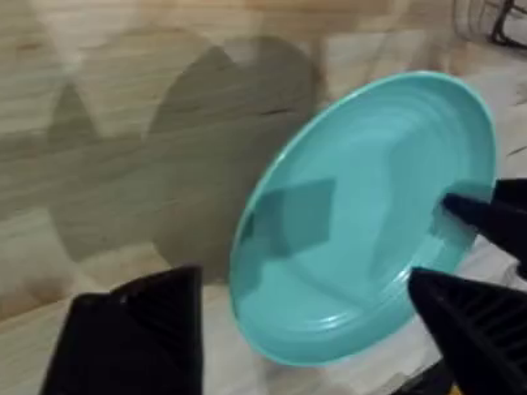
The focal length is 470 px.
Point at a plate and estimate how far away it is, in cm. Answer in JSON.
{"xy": [360, 222], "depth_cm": 28.7}
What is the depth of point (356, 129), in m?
0.25
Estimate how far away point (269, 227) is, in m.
0.26
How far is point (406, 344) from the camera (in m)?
0.58
